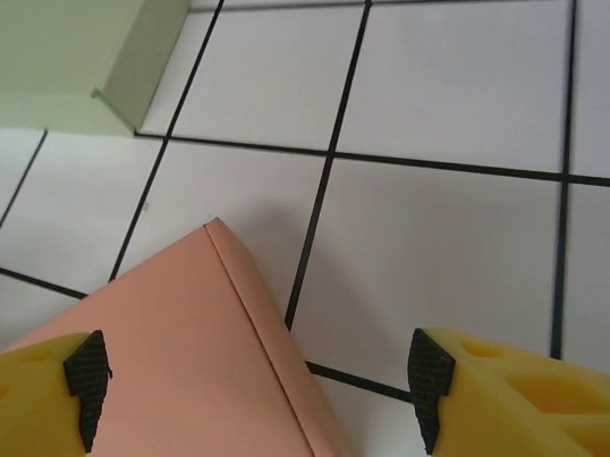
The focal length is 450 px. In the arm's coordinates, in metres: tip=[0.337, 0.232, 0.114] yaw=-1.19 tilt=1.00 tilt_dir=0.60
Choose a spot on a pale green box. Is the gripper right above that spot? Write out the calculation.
Pale green box: pixel (64, 51)
Going straight down, the gripper lands at: (343, 392)
Error right in the image ≈ -0.138 m
Error up in the image ≈ 0.191 m
Image right, in the arm's axes = (cos(yaw), sin(yaw)) = (cos(-1.19), sin(-1.19)) = (0.372, -0.928)
Image up, in the arm's axes = (-sin(yaw), cos(yaw)) = (0.928, 0.372)
Move = error right × image right + error up × image up = -0.138 × (0.372, -0.928) + 0.191 × (0.928, 0.372) = (0.126, 0.199) m
New position = tip + move = (0.337, 0.232) + (0.126, 0.199) = (0.463, 0.431) m
Distance to move = √(0.126² + 0.199²) = 0.236 m
Lined up (within 0.02 m)? 0.236 ≥ 0.02, so no
